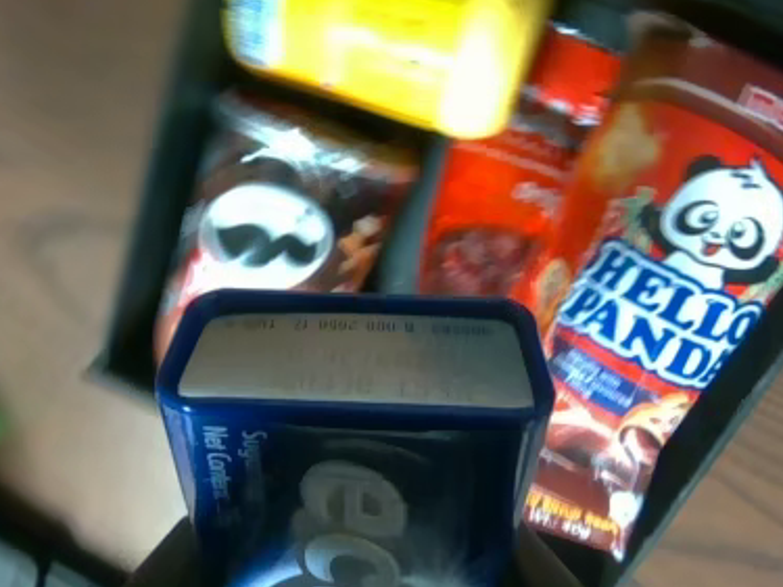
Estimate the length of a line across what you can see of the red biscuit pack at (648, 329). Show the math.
Actual size ≈ 13.8 cm
Edge pixels: (550, 532), (774, 70)
Apparent size = √((774 - 550)² + (532 - 70)²) = 513 px
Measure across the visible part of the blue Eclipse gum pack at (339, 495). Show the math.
Actual size ≈ 3.5 cm
Edge pixels: (186, 495), (523, 495)
Apparent size = 523 - 186 = 337 px
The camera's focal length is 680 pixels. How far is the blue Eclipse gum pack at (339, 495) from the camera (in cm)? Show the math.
Depth = focal length × actual size / apparent size = 680 × 3.5 / 337 = 7.1 cm
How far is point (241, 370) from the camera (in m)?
0.070
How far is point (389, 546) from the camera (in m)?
0.072
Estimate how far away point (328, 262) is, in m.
0.229
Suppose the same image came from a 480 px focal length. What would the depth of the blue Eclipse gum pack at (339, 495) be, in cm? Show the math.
Depth = focal length × actual size / apparent size = 480 × 3.5 / 337 = 5.0 cm
